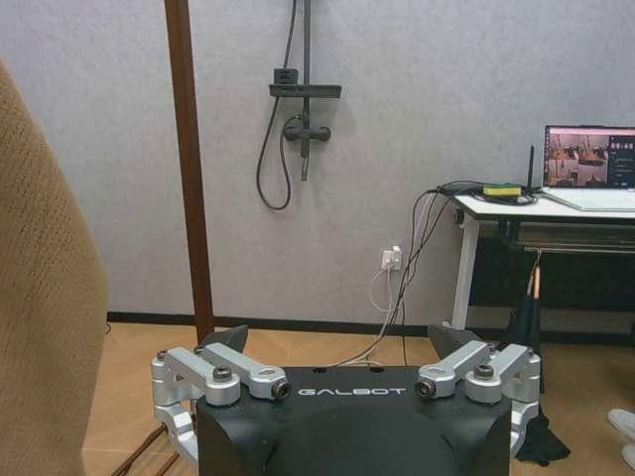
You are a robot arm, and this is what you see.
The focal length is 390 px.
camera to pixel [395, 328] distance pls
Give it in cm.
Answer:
187.4 centimetres
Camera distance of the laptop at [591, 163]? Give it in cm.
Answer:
141.2 centimetres
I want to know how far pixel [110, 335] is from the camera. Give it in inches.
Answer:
72.1 inches
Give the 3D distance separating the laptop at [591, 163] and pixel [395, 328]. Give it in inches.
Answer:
41.3 inches
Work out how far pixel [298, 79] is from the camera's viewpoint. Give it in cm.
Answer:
155.8 centimetres
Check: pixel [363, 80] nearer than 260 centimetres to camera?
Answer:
yep
